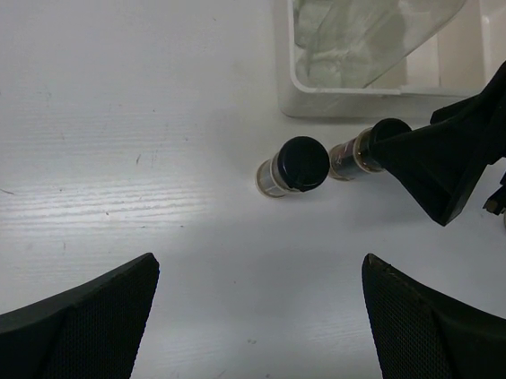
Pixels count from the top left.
quick check: the small dark black-capped jar at (x=299, y=169) left or right of the tool tip
Answer: Right, as far as I can tell.
The white tray at (x=454, y=64): nearer than 20 cm to the end effector's fingertips? (Y/N)
Answer: N.
How much more forward travel do the fingers need to be level with the small dark black-capped jar at (x=299, y=169) (centimeters)?
Answer: That'd be 11 cm.
